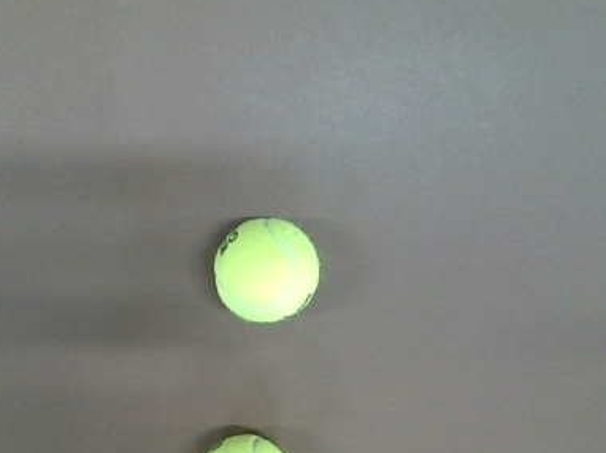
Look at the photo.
### 9 centimetres wide hole, the tennis ball near (265, 262) pass or not
Write 1 for yes and 0 for no.
1

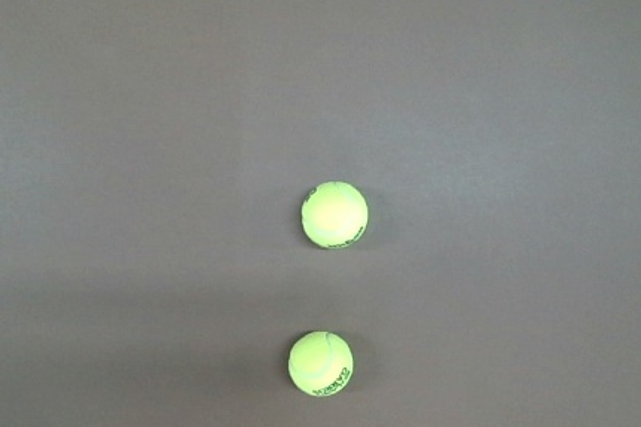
### 10 centimetres wide hole, the yellow-green tennis ball near (320, 359) pass or not
Write 1 for yes and 0 for no.
1

